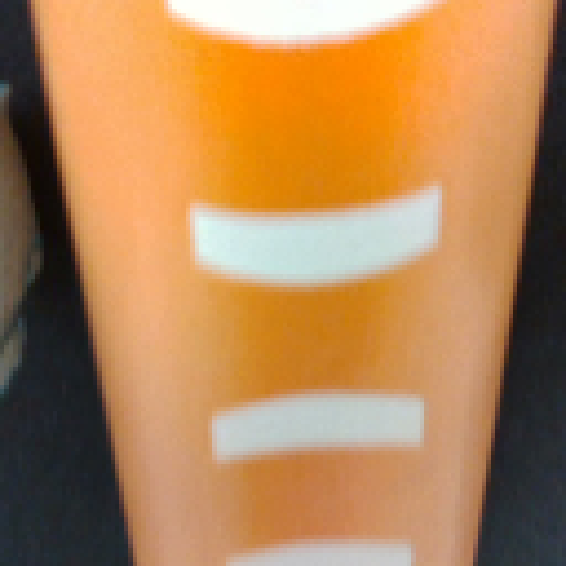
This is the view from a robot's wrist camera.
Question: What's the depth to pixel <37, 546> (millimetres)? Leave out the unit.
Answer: 87

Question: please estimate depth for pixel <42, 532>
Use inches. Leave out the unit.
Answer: 3.4

